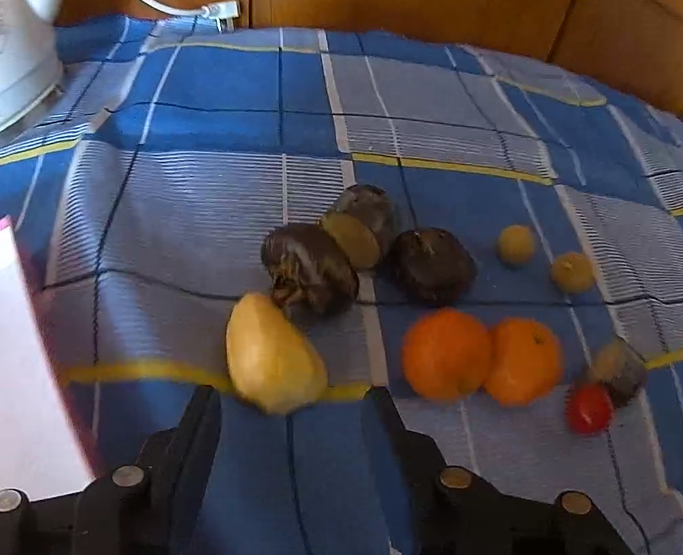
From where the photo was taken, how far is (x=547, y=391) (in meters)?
0.176

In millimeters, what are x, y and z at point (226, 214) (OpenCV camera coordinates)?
(-63, -35, 224)

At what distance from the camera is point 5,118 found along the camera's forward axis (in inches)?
8.91

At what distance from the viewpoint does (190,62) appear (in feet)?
1.015

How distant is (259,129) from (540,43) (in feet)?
1.386

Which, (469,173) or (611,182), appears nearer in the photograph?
(469,173)

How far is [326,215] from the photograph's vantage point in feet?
0.668

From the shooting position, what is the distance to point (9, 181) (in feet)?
0.700

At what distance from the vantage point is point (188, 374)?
0.154 meters

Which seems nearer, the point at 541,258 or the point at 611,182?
the point at 541,258

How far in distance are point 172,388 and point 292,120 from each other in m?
0.209

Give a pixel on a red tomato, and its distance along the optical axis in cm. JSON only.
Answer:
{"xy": [589, 410], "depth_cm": 17.5}

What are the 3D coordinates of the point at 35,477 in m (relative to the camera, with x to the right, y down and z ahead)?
(-0.127, 0.086, 0.127)

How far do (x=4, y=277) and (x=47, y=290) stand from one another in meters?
0.033

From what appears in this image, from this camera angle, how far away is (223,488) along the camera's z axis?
0.132 m

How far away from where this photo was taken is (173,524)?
0.061m

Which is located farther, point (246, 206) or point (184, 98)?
point (184, 98)

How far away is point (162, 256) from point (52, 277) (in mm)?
63

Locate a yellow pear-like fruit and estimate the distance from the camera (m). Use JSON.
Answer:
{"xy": [276, 356], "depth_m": 0.157}
